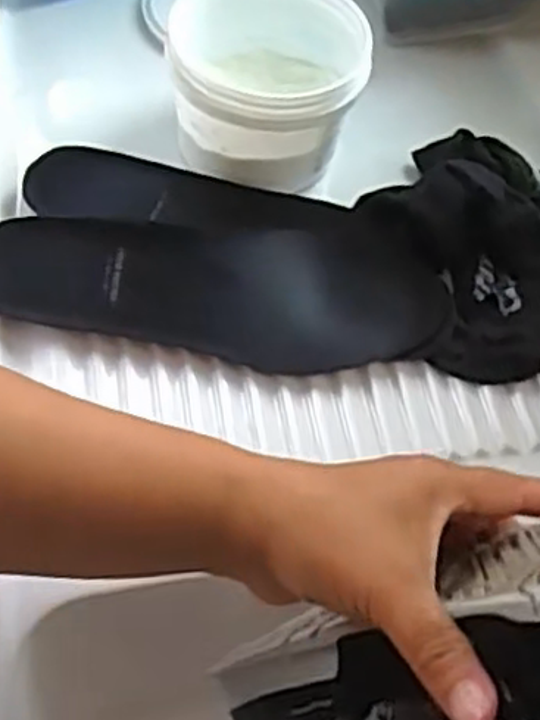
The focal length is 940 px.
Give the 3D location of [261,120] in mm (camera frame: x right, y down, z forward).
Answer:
(-5, -142, 538)

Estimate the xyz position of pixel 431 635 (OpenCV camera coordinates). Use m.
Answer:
(0.056, 0.093, 0.343)

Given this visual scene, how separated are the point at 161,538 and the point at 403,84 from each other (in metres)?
0.49

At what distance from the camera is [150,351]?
1.756 feet

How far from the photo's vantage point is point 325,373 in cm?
54.5

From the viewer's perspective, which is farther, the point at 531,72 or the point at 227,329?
the point at 531,72

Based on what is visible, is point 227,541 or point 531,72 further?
point 531,72

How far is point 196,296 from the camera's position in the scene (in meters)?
0.53

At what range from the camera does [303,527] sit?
0.36 m

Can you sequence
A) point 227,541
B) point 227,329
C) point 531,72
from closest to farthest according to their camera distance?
point 227,541
point 227,329
point 531,72

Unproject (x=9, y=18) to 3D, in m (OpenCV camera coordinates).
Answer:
(-0.205, -0.267, 0.703)

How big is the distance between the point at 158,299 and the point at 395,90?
1.073ft

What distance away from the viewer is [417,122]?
767mm

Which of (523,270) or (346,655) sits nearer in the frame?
(346,655)

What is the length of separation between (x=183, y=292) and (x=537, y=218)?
0.22 meters

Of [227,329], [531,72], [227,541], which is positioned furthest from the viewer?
[531,72]

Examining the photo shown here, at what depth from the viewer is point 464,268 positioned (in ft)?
1.88

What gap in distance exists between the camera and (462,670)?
0.34 meters

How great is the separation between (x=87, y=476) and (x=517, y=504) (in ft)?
0.57

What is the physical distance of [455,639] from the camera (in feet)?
1.12

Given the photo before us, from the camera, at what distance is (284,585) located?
0.38m

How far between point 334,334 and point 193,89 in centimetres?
16.7

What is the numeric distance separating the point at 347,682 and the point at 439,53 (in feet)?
1.65
